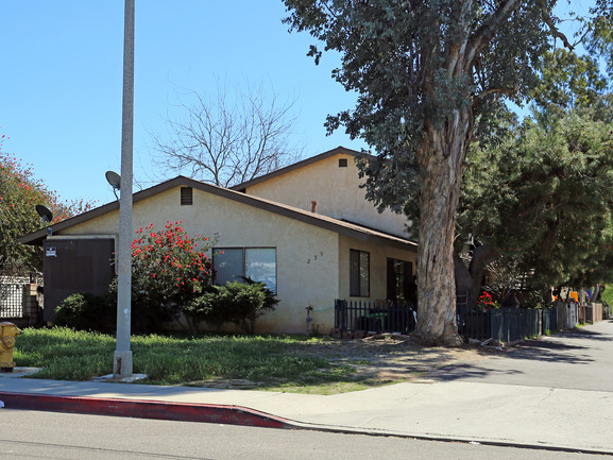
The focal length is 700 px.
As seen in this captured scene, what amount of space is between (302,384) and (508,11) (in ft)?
37.2

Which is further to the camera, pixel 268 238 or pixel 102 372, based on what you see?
pixel 268 238

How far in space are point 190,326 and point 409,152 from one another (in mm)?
8789

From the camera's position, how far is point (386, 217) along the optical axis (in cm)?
2706

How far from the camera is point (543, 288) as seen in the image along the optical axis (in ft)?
94.4

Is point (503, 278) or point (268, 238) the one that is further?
point (503, 278)

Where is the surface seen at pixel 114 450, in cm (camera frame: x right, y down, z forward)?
(-197, 226, 720)

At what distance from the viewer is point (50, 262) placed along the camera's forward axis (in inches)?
893

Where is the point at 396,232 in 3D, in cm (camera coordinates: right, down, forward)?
(351, 8, 2715)

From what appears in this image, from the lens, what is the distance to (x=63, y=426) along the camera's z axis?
28.4 ft

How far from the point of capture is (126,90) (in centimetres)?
1212

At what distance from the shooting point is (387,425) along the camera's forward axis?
8.61 metres

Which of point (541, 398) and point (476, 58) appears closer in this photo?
point (541, 398)

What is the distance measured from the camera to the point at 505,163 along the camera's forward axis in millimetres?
20981

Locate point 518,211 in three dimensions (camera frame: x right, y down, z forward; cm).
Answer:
(651, -55, 2130)

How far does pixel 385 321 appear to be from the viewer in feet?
66.4

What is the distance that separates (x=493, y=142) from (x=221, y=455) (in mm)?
14456

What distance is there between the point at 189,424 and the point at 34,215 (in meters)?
22.3

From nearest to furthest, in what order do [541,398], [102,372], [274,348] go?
[541,398] < [102,372] < [274,348]

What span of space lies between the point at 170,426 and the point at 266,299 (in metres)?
11.2

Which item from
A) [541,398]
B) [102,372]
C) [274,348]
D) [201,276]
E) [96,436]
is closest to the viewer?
[96,436]

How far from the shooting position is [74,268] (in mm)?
22424

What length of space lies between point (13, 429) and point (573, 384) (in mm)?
8923
